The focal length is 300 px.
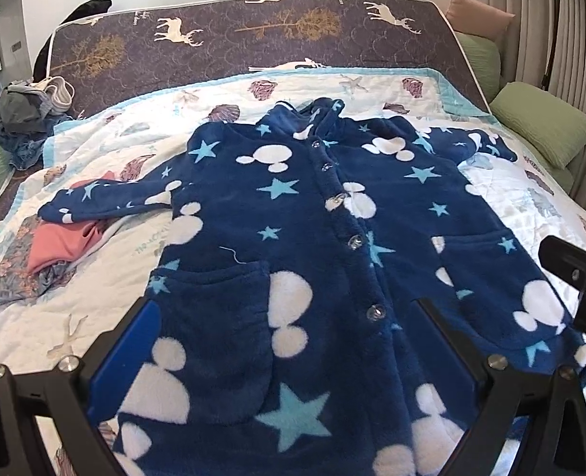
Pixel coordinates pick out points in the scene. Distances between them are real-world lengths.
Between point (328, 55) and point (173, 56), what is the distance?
610 mm

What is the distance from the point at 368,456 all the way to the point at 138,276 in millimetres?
296

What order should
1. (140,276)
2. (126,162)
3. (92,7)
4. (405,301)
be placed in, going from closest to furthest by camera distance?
(405,301)
(140,276)
(126,162)
(92,7)

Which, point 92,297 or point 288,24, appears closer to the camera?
point 92,297

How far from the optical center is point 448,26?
1.013 meters

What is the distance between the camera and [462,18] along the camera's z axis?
0.977 metres

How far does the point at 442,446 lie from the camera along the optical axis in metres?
0.140

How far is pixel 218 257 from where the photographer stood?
0.936 ft

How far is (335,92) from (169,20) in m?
0.829

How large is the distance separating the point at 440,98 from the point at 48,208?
4.128 feet

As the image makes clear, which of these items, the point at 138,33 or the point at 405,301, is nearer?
the point at 405,301

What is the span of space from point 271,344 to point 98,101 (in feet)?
3.845

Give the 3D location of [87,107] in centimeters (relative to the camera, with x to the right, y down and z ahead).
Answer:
(-81.1, -50.4, 87.4)

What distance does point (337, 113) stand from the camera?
0.485 metres

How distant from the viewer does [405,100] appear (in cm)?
91.0

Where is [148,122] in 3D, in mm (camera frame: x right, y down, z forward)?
(-452, -356, 795)

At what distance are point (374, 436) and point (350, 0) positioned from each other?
1.502 meters

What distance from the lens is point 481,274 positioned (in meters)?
0.246

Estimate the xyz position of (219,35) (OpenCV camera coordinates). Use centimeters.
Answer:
(-29.3, -81.5, 96.7)

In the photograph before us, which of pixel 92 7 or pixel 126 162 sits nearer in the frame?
pixel 126 162

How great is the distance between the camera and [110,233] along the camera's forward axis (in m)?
0.433

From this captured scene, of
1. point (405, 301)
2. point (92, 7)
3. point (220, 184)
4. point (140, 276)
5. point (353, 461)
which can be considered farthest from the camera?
point (92, 7)

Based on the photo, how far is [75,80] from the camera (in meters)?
0.871
